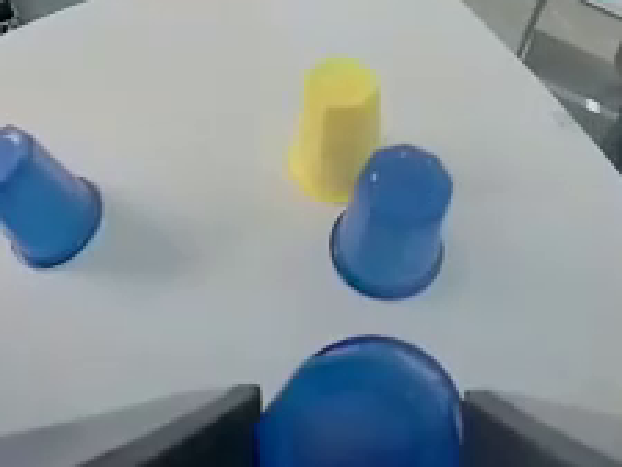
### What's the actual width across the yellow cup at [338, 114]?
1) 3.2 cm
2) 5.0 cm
2

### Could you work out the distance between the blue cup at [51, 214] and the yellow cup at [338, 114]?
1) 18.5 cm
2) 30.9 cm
1

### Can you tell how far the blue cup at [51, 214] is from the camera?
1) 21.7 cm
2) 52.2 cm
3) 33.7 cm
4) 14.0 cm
1

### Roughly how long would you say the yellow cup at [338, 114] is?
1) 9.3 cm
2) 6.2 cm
1

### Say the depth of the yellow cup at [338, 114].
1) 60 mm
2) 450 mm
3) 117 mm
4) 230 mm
4

